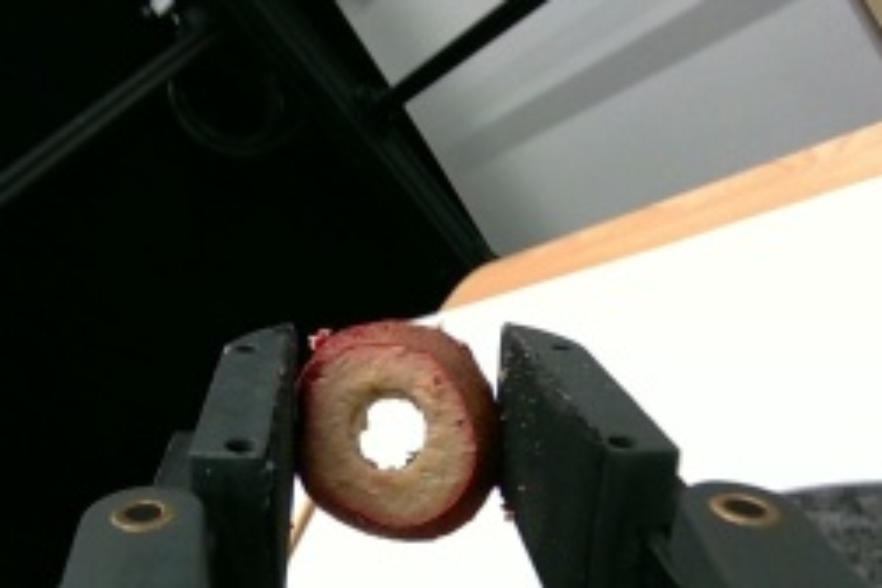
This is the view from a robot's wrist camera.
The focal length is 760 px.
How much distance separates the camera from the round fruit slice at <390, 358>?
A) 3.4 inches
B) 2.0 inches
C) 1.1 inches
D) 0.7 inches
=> A
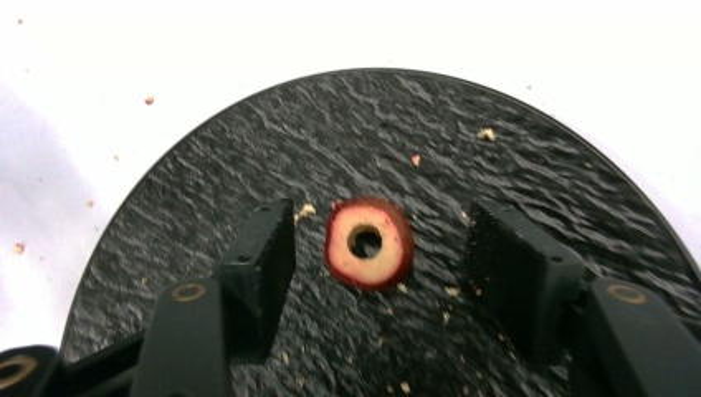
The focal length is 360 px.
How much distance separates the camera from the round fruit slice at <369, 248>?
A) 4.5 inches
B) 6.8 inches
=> A
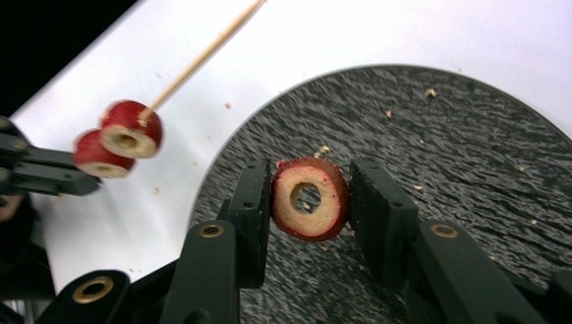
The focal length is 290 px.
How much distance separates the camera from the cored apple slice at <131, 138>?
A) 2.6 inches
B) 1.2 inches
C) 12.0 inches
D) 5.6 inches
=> D
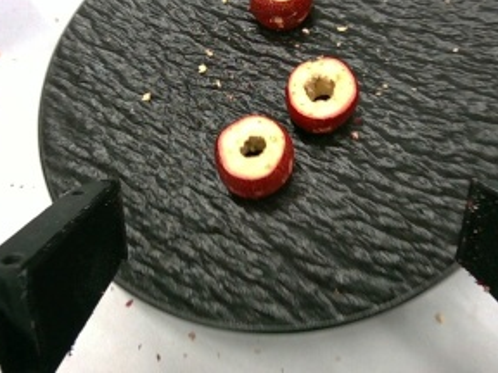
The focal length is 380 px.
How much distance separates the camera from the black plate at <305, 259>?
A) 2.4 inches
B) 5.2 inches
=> B
